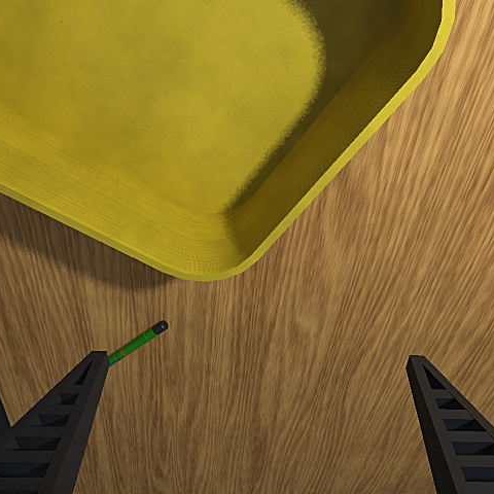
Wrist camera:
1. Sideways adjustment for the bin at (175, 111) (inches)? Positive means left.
+2.7
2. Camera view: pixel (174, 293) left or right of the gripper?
left
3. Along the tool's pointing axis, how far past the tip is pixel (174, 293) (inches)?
11.8
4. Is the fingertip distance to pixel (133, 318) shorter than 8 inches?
no
